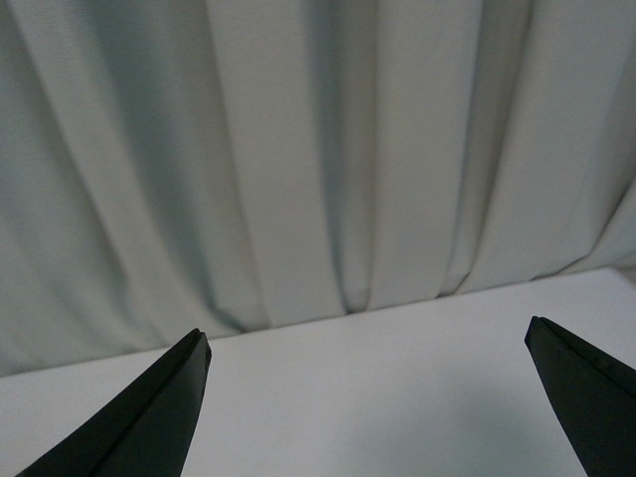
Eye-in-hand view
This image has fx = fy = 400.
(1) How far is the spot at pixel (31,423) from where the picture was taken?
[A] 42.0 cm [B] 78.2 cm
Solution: A
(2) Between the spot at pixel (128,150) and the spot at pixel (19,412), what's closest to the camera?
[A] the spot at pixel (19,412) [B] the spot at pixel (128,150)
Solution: B
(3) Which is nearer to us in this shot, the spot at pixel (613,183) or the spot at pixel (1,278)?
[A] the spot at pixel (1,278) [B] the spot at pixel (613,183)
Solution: A
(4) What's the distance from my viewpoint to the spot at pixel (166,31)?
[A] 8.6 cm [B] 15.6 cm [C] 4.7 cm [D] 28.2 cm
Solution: D
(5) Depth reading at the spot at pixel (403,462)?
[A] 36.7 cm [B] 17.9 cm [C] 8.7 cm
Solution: A
